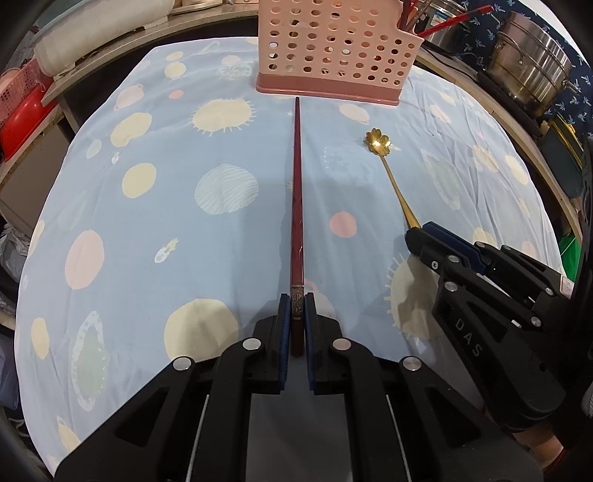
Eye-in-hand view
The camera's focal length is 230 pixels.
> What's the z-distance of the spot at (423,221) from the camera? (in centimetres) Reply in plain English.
In camera coordinates, the spot at (423,221) has a depth of 16.4 centimetres.
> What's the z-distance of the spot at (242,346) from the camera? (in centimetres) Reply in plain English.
In camera coordinates, the spot at (242,346) has a depth of 7.4 centimetres.
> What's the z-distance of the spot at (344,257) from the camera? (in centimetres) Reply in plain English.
In camera coordinates, the spot at (344,257) has a depth of 14.3 centimetres.
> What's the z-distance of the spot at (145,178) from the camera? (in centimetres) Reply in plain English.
In camera coordinates, the spot at (145,178) has a depth of 15.4 centimetres.
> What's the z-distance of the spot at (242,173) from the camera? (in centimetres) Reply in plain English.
In camera coordinates, the spot at (242,173) has a depth of 16.4 centimetres.
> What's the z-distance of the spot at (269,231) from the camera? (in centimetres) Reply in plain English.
In camera coordinates, the spot at (269,231) has a depth of 14.6 centimetres.
